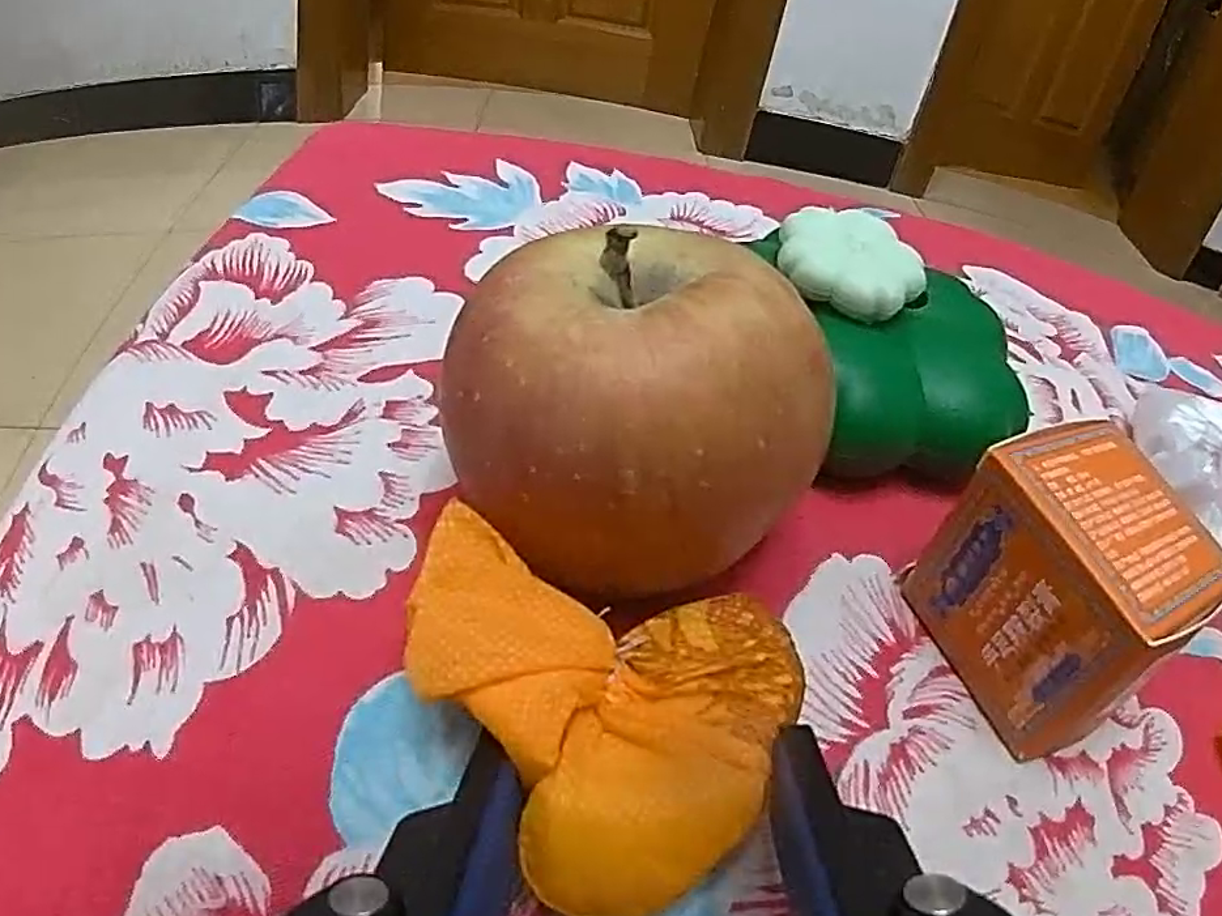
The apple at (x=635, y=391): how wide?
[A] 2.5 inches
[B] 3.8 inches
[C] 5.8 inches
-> A
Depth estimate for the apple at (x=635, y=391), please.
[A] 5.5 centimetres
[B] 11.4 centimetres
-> B
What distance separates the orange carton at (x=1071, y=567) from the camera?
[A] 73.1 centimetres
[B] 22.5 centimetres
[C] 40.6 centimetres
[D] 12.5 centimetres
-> D
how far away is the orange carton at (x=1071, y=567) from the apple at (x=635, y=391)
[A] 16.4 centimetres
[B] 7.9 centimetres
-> B
